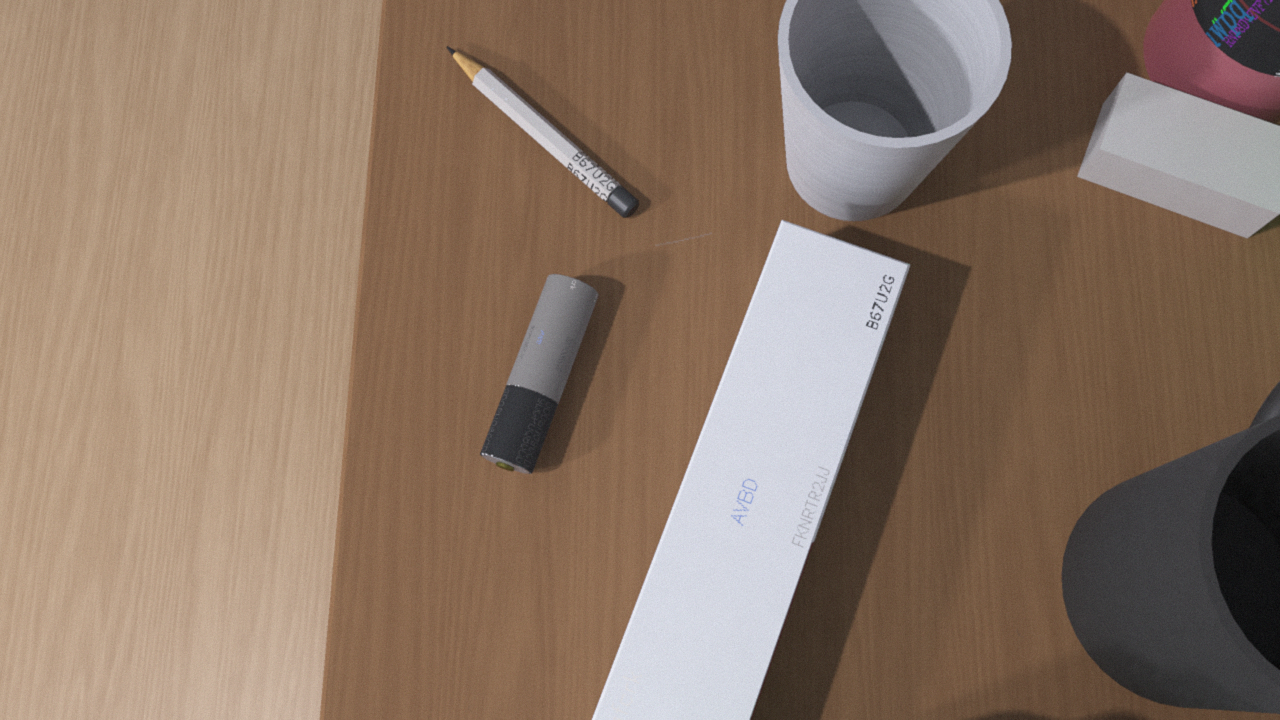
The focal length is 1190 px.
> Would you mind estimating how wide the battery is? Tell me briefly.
Width-wise, the battery comes in at 0.7 inches.
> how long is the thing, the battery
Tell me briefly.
In the real world, the longest dimension of the battery is about 2.6 inches.
